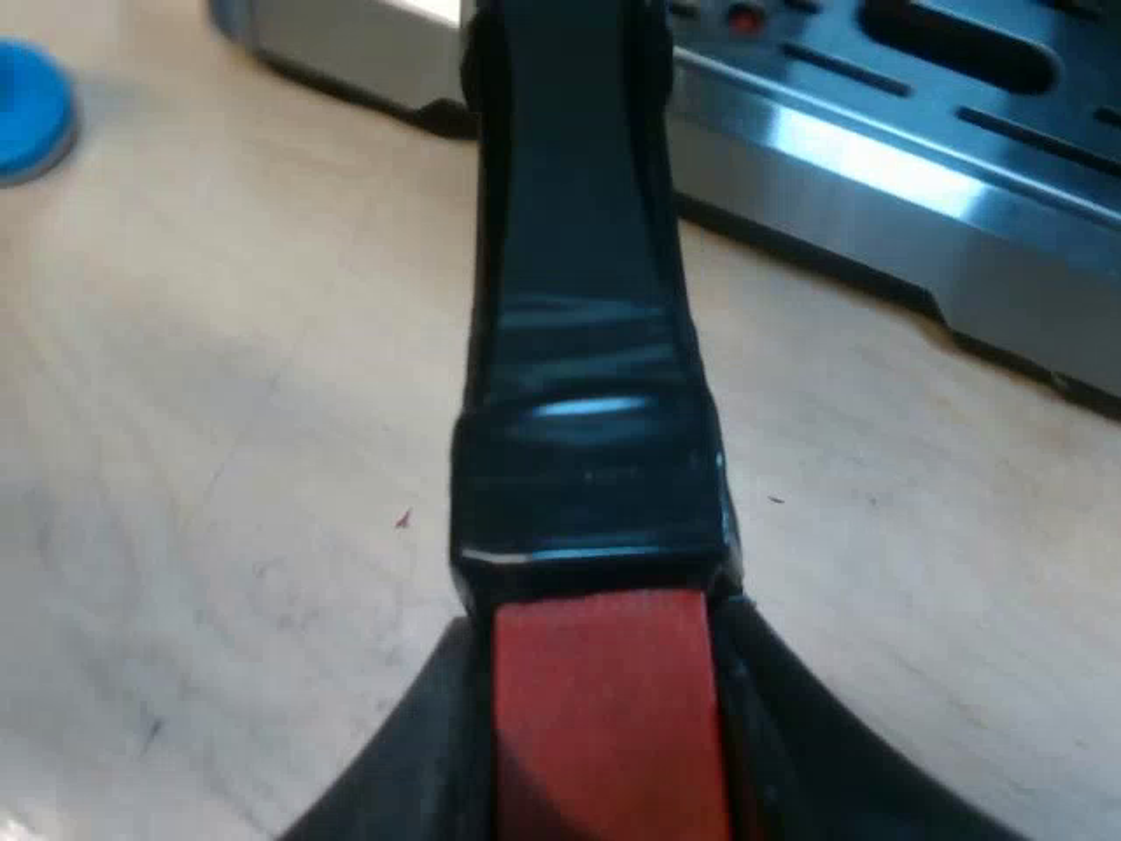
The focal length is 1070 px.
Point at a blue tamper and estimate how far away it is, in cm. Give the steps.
Location: (27, 109)
Opposite edges: (40, 51), (40, 176)
Apparent size = 176 − 51 = 125 px
True size ≈ 3.9 cm
Depth = focal length × true size / apparent size = 1070 × 3.9 / 125 = 33.4 cm
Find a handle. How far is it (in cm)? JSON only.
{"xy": [578, 316], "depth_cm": 10.2}
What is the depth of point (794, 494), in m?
0.304
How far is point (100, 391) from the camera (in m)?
0.311
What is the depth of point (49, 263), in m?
0.326
